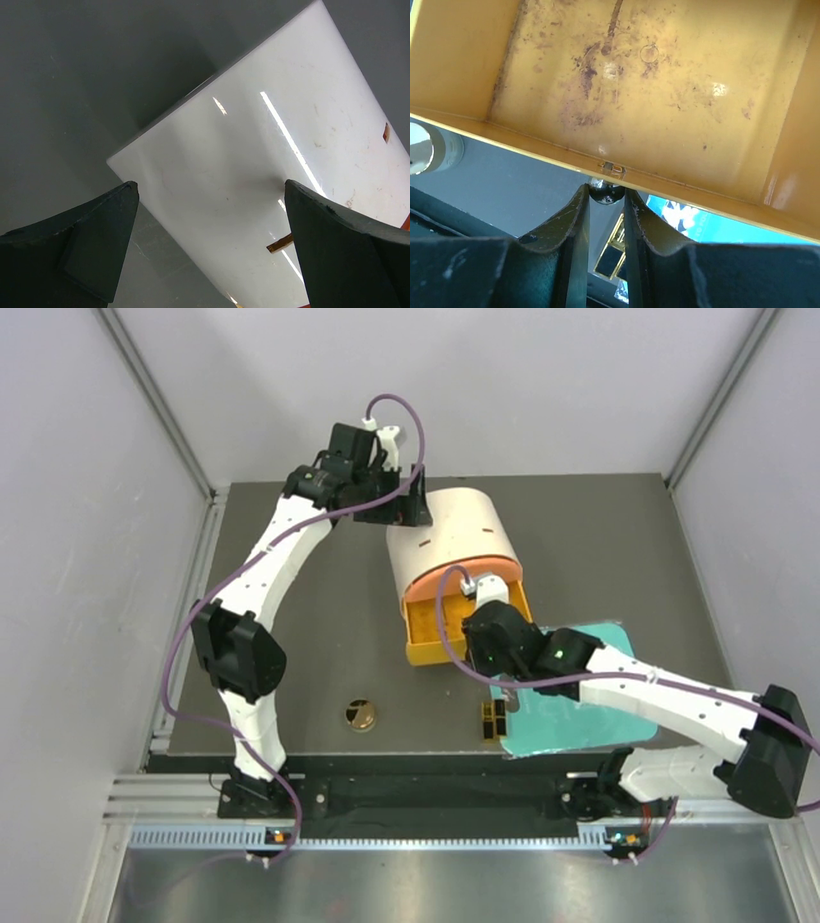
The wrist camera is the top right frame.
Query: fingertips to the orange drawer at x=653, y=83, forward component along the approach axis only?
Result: 76mm
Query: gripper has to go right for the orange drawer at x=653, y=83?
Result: Yep
